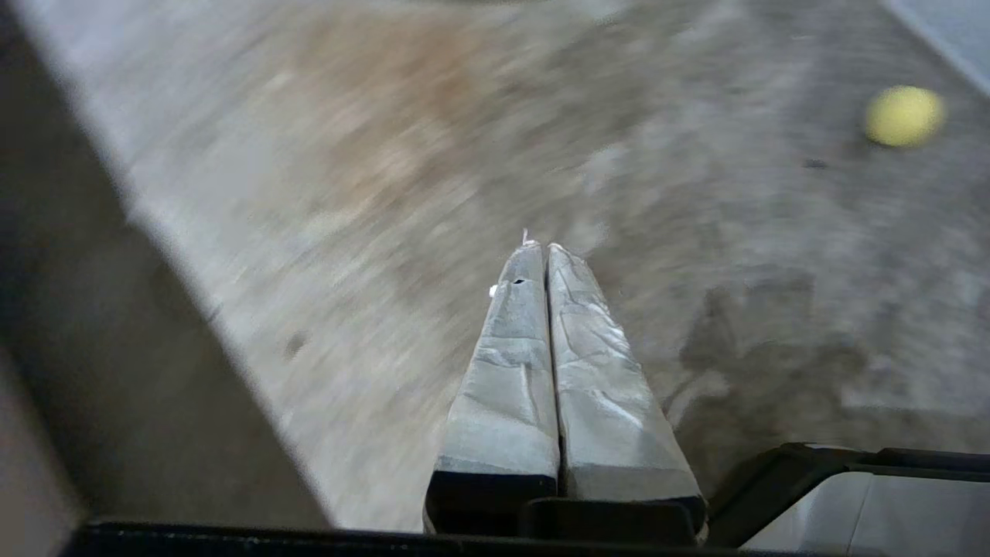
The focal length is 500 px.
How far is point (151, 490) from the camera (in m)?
0.60
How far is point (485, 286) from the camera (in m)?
0.61
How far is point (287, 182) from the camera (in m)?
0.64
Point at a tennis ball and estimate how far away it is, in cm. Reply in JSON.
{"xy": [906, 111], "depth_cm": 57.0}
